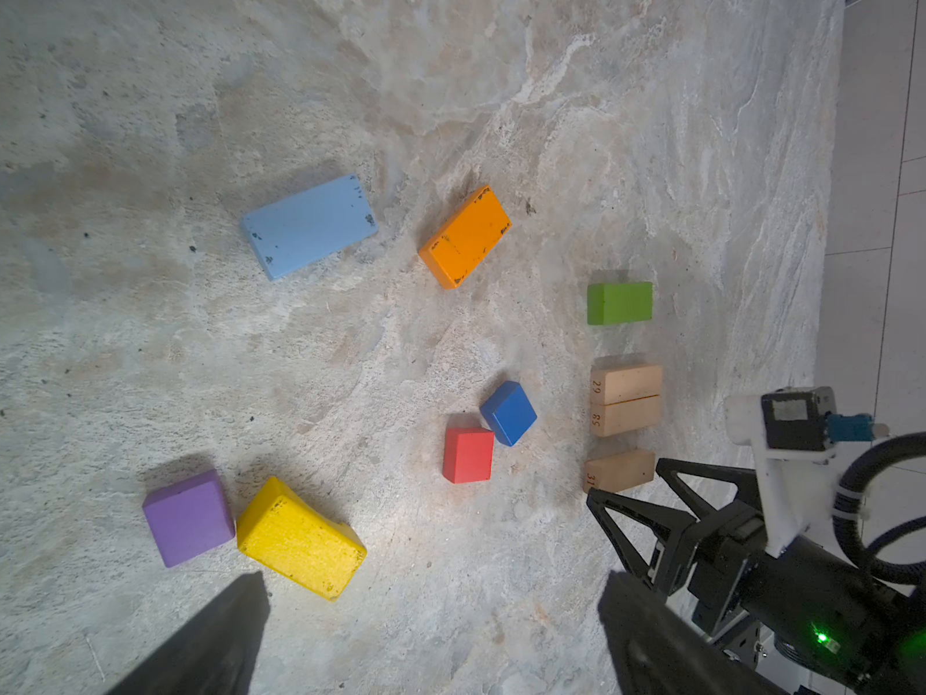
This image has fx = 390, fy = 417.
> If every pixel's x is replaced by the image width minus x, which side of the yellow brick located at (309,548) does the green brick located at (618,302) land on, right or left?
left
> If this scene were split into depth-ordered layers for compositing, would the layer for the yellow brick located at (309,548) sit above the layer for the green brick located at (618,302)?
yes
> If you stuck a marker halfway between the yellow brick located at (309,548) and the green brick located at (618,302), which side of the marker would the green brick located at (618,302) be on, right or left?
right
